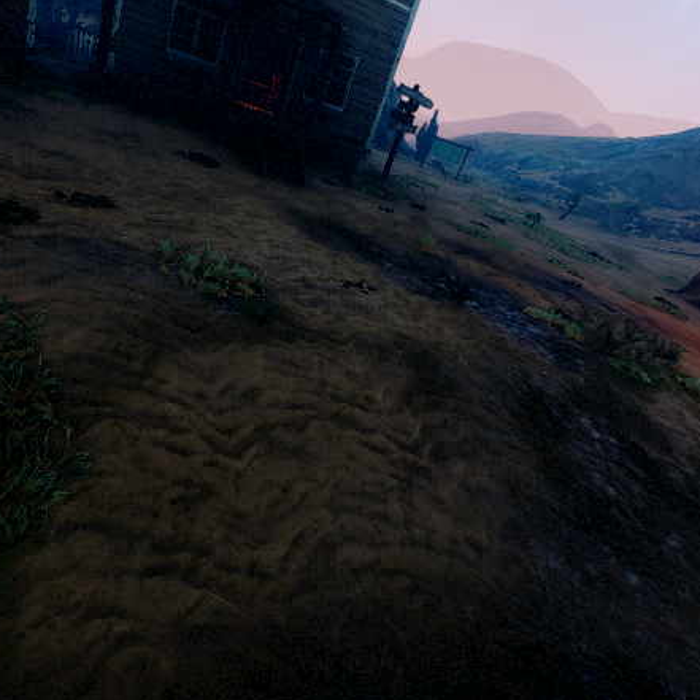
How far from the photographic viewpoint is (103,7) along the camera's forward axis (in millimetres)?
16728

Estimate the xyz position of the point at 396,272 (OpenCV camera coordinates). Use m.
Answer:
(0.68, -1.22, 7.97)

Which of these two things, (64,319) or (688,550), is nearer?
(64,319)

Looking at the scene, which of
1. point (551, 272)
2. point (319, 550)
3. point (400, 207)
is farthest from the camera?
point (400, 207)

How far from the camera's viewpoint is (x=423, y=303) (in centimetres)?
696

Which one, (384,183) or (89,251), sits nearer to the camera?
(89,251)

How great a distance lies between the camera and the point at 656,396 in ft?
22.7

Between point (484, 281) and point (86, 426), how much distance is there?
26.3 feet

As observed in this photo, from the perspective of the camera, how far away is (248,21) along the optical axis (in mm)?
11875

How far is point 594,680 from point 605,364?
539 cm

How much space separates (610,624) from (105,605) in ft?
8.80

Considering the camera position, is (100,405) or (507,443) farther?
(507,443)

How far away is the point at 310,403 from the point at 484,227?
15.2 metres

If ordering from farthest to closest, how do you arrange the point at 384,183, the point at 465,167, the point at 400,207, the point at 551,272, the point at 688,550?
the point at 465,167 > the point at 384,183 > the point at 400,207 > the point at 551,272 > the point at 688,550

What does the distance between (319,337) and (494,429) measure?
1744 millimetres

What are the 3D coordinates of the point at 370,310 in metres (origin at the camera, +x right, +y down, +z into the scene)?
(0.22, -0.47, 5.93)

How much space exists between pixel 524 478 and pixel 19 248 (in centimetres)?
464

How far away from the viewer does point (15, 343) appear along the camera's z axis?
124 inches

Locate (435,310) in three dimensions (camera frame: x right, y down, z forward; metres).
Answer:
(1.10, -0.53, 6.82)

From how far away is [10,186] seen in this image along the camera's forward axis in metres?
5.47

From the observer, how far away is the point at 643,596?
10.9 ft

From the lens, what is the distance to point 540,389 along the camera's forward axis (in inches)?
222

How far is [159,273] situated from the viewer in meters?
4.78
